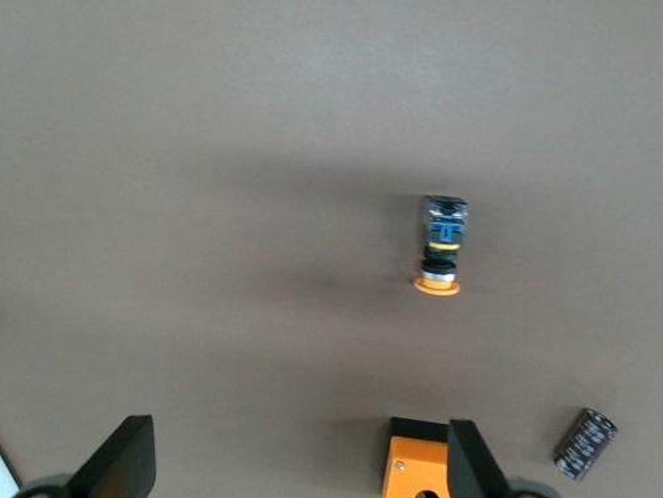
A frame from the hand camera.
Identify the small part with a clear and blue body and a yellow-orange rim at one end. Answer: a push-button switch
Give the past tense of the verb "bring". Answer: The past tense of "bring" is "brought".
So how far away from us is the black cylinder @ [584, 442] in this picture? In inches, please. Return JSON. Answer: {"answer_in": 18.1}
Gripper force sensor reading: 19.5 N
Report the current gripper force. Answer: 19.5 N
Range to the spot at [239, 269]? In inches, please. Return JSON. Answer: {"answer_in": 18.3}
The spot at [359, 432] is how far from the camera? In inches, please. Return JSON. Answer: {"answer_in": 19.7}
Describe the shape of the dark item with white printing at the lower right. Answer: a cylinder
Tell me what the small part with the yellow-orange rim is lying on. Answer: a plain grey surface
